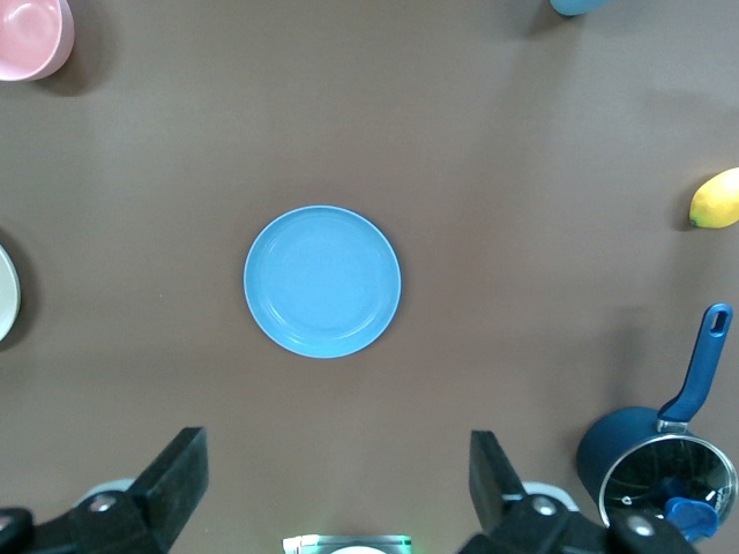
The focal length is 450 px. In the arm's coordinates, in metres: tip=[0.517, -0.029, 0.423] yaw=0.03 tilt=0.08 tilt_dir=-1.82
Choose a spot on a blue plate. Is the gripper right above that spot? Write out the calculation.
Blue plate: pixel (321, 271)
Going straight down, the gripper lands at: (368, 261)
Gap right in the image ≈ -0.060 m
Gap up in the image ≈ -0.012 m
Image right, in the arm's axes = (cos(yaw), sin(yaw)) = (cos(0.03), sin(0.03)) = (1.000, 0.030)
Image up, in the arm's axes = (-sin(yaw), cos(yaw)) = (-0.030, 1.000)
Move = gap right × image right + gap up × image up = -0.060 × (1.000, 0.030) + (-0.012) × (-0.030, 1.000) = (-0.060, -0.014) m
Target = tip + move = (0.517, -0.029) + (-0.060, -0.014) = (0.457, -0.043) m
Distance to move = √((-0.060)² + (-0.014)²) = 0.062 m
Lined up (within 0.02 m)? 0.062 ≥ 0.02, so no
